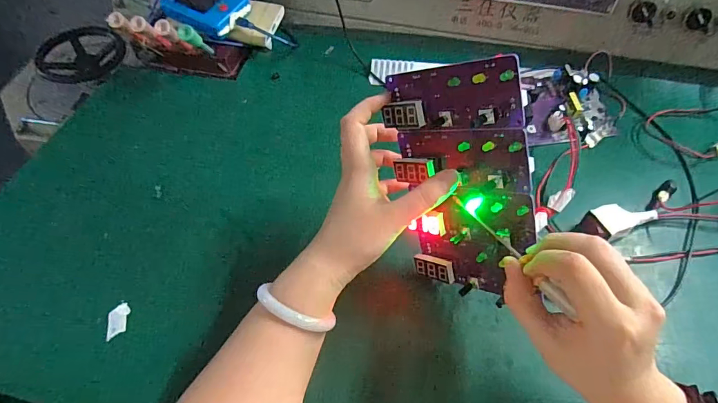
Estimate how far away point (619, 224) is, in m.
0.41
